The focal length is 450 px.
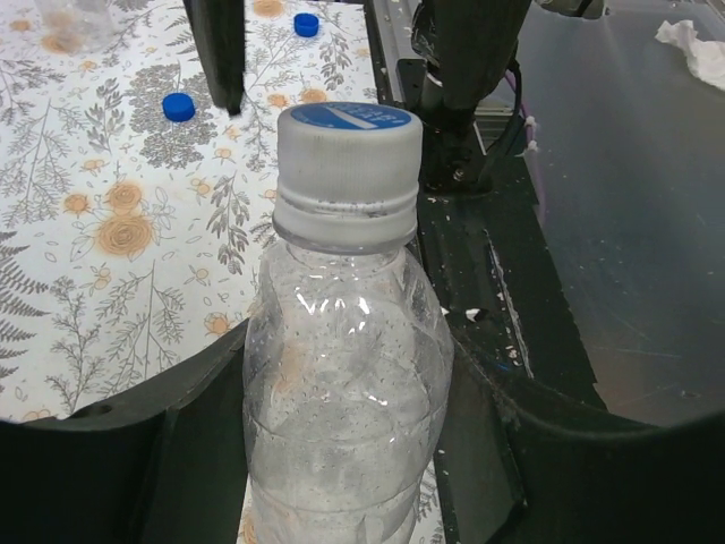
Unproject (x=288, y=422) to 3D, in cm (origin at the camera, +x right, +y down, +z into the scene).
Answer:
(-1.5, 3.3, 10.1)

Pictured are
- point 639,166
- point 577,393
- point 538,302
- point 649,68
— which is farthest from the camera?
point 649,68

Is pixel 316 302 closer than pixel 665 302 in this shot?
Yes

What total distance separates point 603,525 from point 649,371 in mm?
378

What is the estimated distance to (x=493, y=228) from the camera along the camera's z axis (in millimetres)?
417

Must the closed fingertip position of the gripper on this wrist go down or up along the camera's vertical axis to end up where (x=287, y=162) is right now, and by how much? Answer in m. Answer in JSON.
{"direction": "up", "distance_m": 0.040}

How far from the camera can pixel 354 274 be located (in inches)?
3.81

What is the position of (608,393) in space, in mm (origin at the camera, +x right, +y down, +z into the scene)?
(201, 93, 347)

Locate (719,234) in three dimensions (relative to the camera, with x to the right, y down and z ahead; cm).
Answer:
(37.3, -4.3, 44.7)

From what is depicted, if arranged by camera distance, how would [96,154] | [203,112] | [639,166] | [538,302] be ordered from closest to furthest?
[538,302] → [96,154] → [203,112] → [639,166]

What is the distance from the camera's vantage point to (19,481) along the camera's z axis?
1.74 inches

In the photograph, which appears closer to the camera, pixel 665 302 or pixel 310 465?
pixel 310 465

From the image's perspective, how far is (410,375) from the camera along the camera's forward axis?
10.2 cm

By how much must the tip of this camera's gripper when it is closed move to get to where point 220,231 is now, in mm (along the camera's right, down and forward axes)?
(-113, -56, 232)

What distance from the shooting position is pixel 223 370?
3.94 inches

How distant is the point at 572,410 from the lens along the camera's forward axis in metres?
0.077

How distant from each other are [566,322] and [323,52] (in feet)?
1.315

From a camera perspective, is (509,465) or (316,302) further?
(316,302)

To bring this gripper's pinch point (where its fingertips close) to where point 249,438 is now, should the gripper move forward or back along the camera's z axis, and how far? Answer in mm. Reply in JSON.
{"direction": "back", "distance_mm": 36}

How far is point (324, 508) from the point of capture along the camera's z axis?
10.7cm

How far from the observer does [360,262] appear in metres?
0.095

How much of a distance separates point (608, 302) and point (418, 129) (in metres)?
0.373

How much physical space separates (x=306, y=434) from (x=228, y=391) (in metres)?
0.021

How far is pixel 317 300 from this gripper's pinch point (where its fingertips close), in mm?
54

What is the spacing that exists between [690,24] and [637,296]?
45.8 centimetres

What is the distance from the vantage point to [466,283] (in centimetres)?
38.5

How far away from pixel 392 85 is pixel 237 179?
0.219 meters
